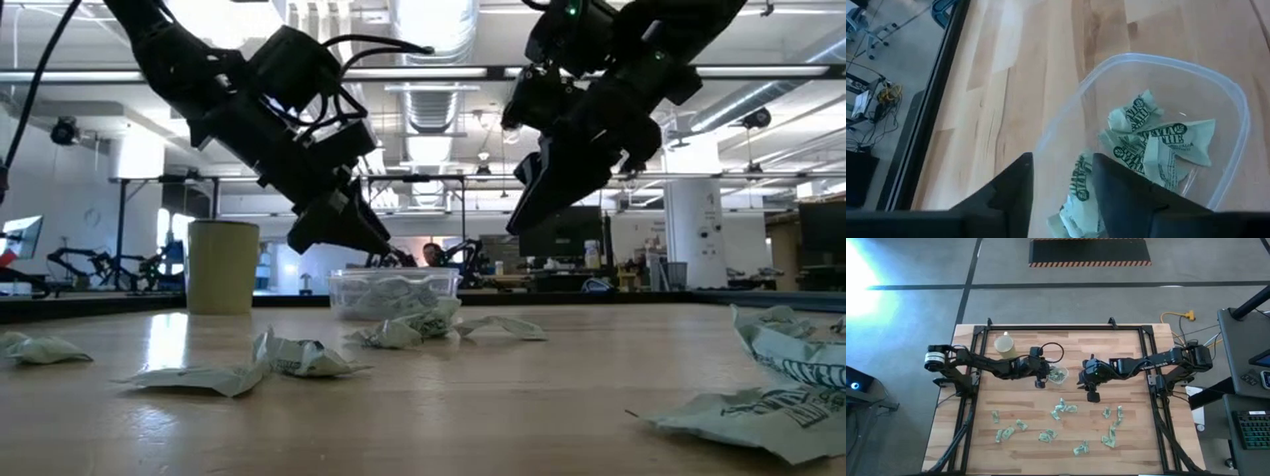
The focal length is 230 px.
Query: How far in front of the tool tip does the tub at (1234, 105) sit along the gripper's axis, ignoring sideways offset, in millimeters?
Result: The tub at (1234, 105): 46 mm.
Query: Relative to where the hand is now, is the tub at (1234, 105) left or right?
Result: Going by the photo, right.
